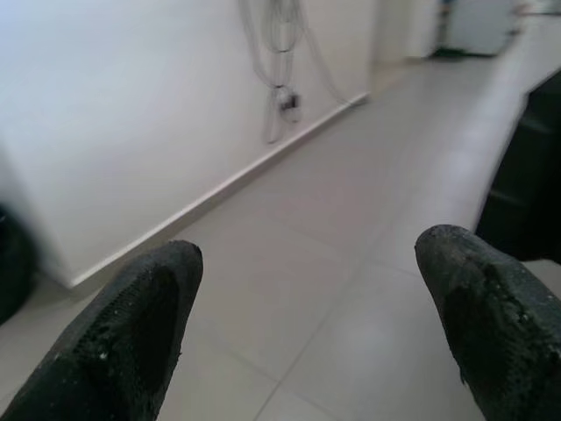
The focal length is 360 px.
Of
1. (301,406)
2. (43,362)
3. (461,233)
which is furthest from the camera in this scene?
(301,406)

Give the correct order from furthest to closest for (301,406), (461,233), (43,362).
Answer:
(301,406)
(461,233)
(43,362)

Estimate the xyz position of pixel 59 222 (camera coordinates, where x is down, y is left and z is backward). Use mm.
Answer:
(33, 604, -938)

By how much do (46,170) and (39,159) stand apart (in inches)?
1.25

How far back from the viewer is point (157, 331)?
2.85 inches

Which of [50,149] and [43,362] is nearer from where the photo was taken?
[43,362]

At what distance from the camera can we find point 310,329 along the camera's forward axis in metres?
0.930

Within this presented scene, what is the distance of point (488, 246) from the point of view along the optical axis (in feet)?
0.268

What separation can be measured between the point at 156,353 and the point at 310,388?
85.6 centimetres

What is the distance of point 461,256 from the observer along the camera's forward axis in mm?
81

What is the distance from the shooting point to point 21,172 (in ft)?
2.738

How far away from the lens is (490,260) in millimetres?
74

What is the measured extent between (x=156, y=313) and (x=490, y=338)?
0.067 metres

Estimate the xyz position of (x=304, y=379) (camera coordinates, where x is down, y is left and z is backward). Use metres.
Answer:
(0.407, -0.053, -0.843)

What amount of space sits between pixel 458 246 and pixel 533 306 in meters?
0.024

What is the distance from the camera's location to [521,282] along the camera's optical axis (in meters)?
0.067

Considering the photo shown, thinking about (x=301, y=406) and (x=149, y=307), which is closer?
(x=149, y=307)

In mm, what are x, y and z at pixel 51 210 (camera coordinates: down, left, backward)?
(2, 609, -913)

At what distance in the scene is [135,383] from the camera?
0.065 m

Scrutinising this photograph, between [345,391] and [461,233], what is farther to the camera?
[345,391]

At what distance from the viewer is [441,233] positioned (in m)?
0.093

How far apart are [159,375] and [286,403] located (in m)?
0.843

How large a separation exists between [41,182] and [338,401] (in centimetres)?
90.0
